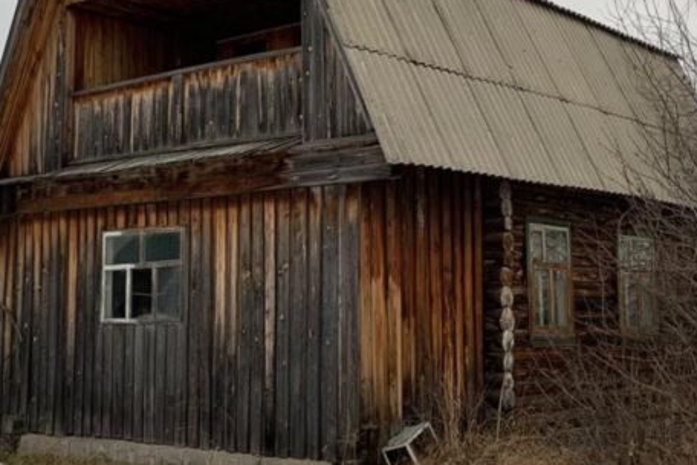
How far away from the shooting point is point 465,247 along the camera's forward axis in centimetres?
1252

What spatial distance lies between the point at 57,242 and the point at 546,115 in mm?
6409

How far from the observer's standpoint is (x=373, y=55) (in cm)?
1122

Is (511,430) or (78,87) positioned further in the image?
(78,87)

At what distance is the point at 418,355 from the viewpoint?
11.7 meters

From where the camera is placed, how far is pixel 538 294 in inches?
530

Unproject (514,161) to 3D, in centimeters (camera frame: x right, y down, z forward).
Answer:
(176, -76, 1207)

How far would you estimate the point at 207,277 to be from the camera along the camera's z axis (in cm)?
1266

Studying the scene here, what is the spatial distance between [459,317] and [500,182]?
5.23 feet

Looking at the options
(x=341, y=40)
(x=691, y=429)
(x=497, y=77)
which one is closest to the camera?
(x=691, y=429)

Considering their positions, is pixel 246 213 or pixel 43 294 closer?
pixel 246 213

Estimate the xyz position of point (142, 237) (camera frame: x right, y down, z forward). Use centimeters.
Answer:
(-248, 6, 1345)

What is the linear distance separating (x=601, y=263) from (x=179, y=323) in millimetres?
4991

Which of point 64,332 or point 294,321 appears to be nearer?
point 294,321

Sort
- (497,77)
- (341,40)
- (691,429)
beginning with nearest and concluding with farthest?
1. (691,429)
2. (341,40)
3. (497,77)

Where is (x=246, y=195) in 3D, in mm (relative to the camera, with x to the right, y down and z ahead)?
(-1121, -414, 12313)

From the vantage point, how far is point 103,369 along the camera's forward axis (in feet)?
44.8

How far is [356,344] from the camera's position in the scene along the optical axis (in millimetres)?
11083

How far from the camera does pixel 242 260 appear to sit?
40.4 feet

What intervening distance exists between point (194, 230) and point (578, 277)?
16.0 ft

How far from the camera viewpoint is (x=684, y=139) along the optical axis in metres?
9.13

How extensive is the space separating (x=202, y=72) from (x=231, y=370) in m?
3.49

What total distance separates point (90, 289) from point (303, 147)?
13.3ft
